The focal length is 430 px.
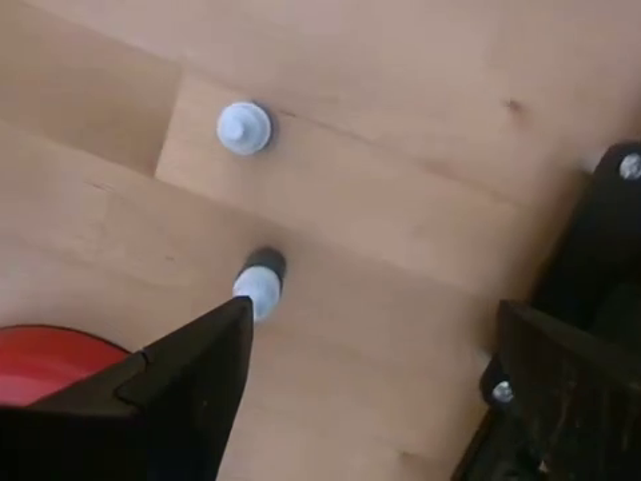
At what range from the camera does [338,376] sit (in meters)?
0.21

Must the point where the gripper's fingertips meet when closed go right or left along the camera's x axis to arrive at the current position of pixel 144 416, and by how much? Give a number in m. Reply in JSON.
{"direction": "left", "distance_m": 0.038}

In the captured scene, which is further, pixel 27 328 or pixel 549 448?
pixel 27 328

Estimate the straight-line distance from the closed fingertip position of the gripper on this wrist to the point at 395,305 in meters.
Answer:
0.10

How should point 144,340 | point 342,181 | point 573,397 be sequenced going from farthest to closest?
point 144,340
point 342,181
point 573,397

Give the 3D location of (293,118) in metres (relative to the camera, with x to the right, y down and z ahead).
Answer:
(-0.011, -0.050, 0.178)

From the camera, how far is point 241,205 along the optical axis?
18.8cm

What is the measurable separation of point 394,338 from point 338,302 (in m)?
0.03

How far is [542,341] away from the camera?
8.4 cm

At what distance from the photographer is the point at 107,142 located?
0.597ft

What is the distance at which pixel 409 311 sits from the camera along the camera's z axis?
20.1cm

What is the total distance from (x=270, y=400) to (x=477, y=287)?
11.4cm

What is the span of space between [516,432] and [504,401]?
0.02 meters

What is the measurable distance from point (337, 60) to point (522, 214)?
0.340ft

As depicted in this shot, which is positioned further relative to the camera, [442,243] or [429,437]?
[429,437]

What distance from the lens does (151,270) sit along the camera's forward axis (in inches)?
7.76

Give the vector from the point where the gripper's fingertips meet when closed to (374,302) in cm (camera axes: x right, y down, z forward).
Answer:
(1.0, 1.0, 9.1)

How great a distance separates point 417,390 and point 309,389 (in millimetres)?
54

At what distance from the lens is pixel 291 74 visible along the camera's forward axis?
6.83 inches

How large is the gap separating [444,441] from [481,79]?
17.7cm

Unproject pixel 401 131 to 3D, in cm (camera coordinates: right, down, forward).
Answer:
(3.4, -4.5, 17.9)

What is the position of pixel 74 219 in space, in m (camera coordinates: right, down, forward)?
(-0.107, -0.009, 0.191)

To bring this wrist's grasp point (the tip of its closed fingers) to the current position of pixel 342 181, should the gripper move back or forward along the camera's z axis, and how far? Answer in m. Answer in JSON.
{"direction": "forward", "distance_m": 0.076}

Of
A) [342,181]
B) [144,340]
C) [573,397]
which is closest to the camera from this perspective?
[573,397]

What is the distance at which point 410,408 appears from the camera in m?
0.22

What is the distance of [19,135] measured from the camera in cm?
18.2

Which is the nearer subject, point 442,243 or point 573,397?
point 573,397
